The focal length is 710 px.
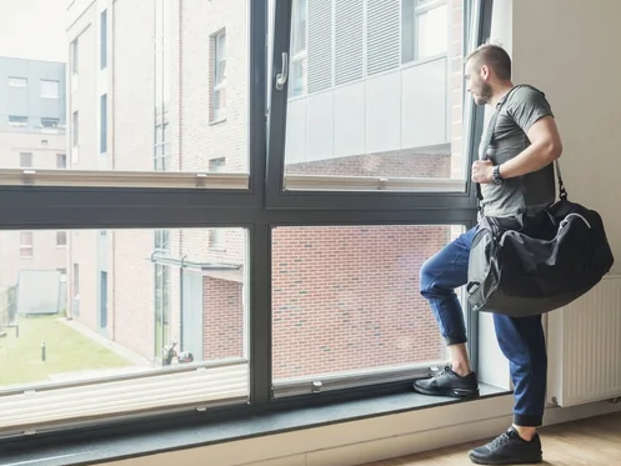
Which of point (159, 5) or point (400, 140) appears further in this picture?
point (400, 140)

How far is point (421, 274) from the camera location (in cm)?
319

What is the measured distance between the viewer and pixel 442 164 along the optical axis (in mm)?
3510

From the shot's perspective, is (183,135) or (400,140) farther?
(400,140)

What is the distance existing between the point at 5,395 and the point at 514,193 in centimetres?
207

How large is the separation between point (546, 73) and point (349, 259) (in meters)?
1.35

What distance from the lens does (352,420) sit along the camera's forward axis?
2932 mm

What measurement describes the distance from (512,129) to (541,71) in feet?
2.68

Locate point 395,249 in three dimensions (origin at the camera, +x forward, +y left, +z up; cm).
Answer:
(341, -41, -8)

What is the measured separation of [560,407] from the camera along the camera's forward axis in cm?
356

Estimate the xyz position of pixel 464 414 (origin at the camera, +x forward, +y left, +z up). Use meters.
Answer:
(3.23, -0.70, -0.82)

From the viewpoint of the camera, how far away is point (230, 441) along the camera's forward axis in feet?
8.71

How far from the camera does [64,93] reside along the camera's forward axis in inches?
101

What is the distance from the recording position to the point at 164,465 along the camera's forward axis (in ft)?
8.29

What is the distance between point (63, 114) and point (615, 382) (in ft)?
9.44

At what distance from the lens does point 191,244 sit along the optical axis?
2855 mm

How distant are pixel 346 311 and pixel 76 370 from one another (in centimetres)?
122

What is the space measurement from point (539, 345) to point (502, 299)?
1.39ft

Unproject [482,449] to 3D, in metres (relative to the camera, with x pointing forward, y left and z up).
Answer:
(2.99, -0.72, -0.91)

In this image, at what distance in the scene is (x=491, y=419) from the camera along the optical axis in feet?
10.9
